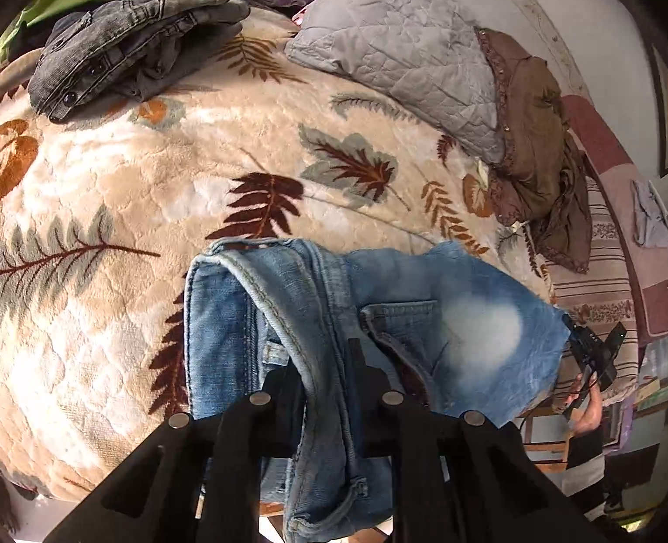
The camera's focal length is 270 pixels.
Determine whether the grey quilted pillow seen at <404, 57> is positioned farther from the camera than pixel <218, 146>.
Yes
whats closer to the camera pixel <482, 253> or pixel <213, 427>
Pixel <213, 427> is in front.
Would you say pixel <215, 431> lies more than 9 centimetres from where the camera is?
No
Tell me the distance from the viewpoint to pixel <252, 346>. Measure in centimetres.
Depth: 14.9 centimetres.
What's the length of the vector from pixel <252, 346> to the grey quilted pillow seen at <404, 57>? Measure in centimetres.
About 47.6 centimetres.
